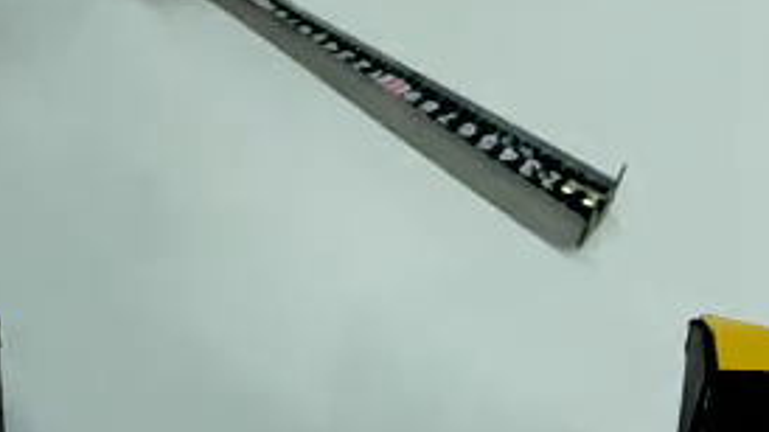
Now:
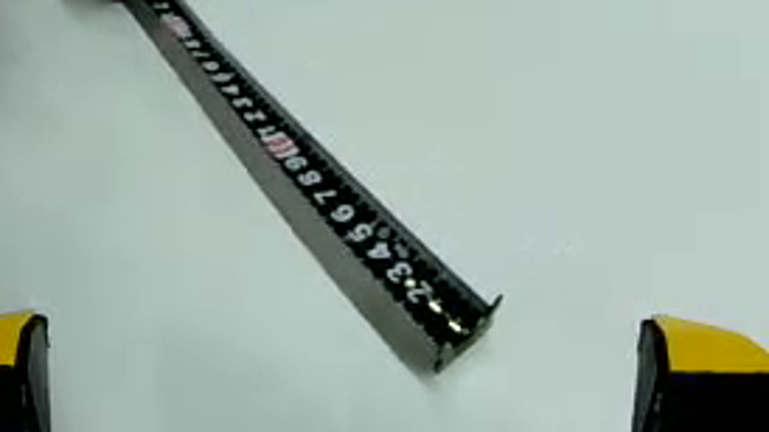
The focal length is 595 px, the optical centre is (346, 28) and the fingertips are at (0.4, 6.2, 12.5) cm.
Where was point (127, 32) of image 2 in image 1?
[204, 12]
